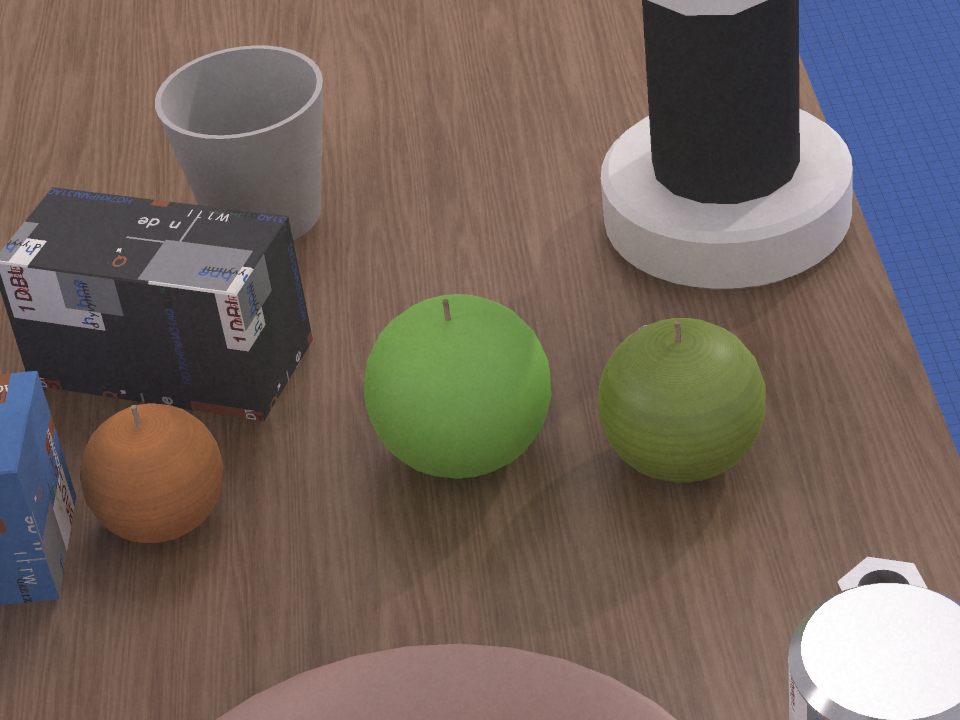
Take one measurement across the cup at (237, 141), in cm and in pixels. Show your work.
Physical span ≈ 7.5 cm
Opposite edges: (170, 141), (321, 143)
Span in the image = sqrt((321 - 170)^2 + (143 - 141)^2) = 151 px
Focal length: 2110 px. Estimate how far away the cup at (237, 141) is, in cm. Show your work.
Distance = focal length * physical span / span in the image = 2110 * 7.5 / 151 = 104.8 cm
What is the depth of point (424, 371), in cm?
88.5
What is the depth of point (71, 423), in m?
0.989
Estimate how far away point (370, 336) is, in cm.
101.6
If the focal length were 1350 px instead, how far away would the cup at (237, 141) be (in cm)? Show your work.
Distance = focal length * physical span / span in the image = 1350 * 7.5 / 151 = 67.1 cm
